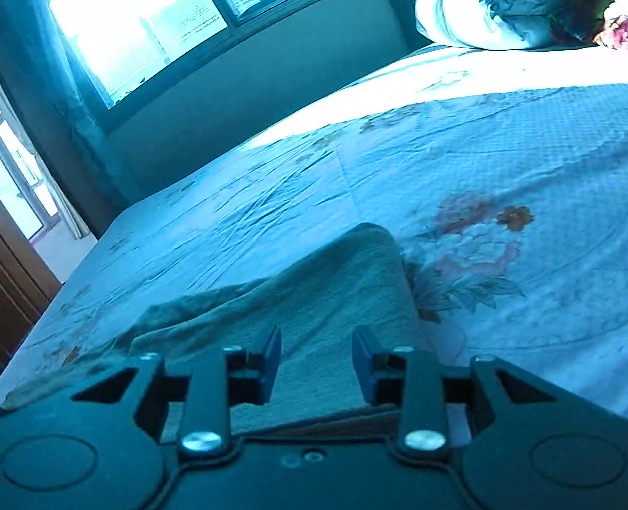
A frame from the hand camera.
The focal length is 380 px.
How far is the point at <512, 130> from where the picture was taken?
That's 14.7 inches.
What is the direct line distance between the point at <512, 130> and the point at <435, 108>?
About 8.0 inches, straight-line.
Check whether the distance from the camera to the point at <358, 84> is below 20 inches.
Nope
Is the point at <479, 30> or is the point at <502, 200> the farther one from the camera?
My answer is the point at <479, 30>.
